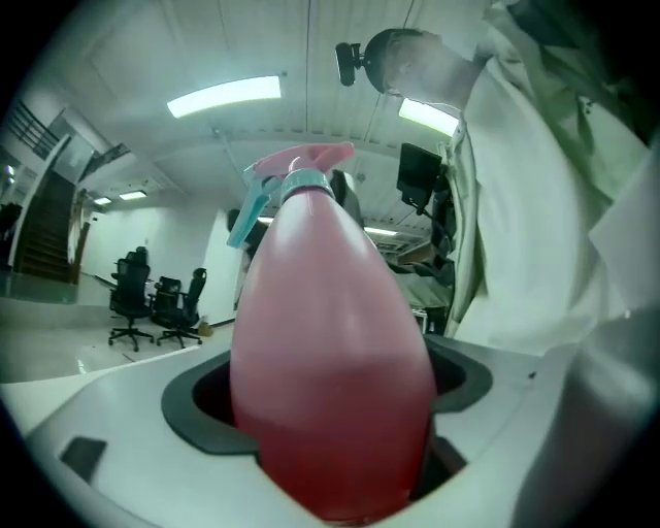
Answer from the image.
> Which object, the spot at pixel (271,212) or the spot at pixel (361,196), has more distance to the camera?
the spot at pixel (271,212)
> Estimate the camera's range to the spot at pixel (473,262).
about 0.16m
